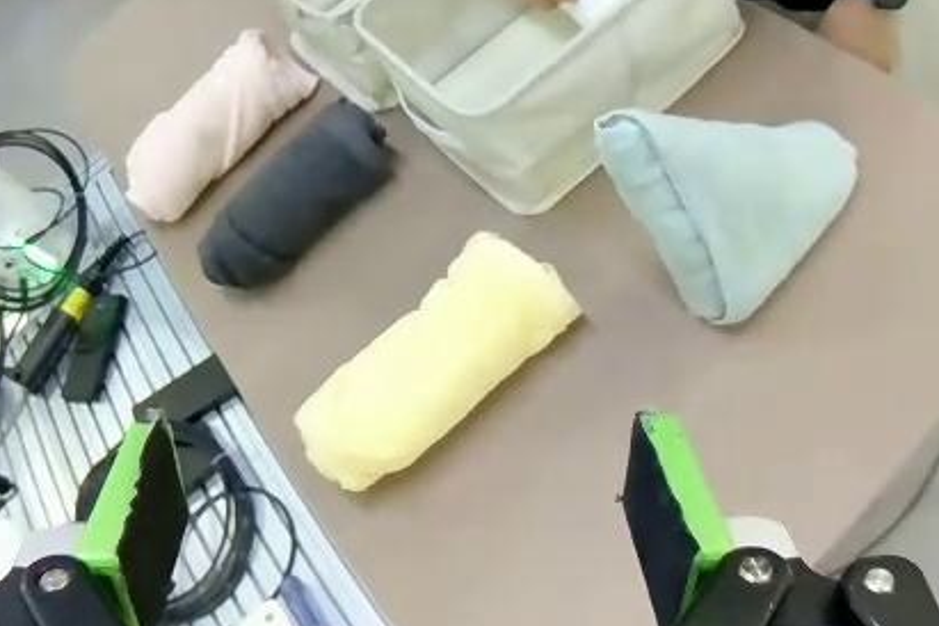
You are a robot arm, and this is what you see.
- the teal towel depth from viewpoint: 50.3 cm.
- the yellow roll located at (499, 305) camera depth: 59.0 cm.
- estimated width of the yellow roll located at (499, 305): 8.4 cm.
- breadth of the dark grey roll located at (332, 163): 8.0 cm.
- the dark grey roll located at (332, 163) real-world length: 21.5 cm.
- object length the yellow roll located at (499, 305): 22.1 cm.
